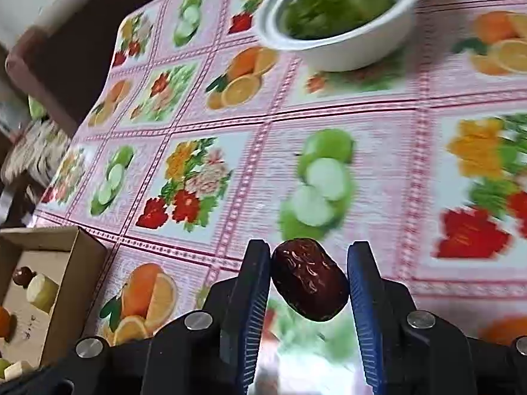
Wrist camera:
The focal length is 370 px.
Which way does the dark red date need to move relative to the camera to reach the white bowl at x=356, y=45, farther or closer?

farther

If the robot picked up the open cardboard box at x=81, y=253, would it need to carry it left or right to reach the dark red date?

right

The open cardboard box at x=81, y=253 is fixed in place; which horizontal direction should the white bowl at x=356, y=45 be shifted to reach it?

left

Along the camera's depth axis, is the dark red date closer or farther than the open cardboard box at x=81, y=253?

closer

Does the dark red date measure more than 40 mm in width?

nope

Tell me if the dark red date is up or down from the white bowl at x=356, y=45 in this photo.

down

